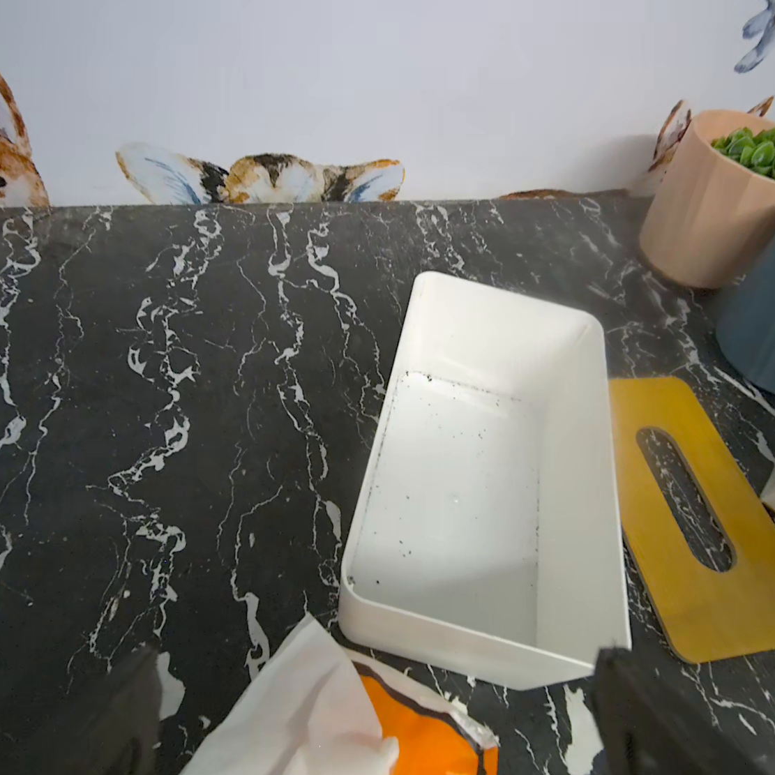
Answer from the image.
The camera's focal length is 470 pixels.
In the end effector's frame, what displacement reaches the orange tissue pack (cm)? 1.7 right, then 12.1 down, then 4.9 forward
left or right of the jaws: the white box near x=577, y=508 right
Along the direction of approach, how far does the white box lie ahead of the tips (cm)? Number only. 15.7
